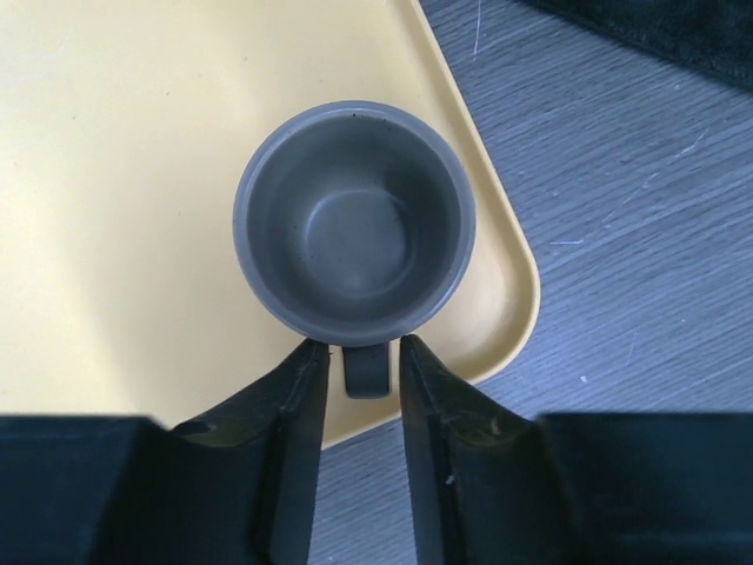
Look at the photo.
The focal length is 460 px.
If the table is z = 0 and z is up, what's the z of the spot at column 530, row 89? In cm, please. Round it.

0

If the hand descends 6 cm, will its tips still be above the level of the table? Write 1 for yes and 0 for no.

0

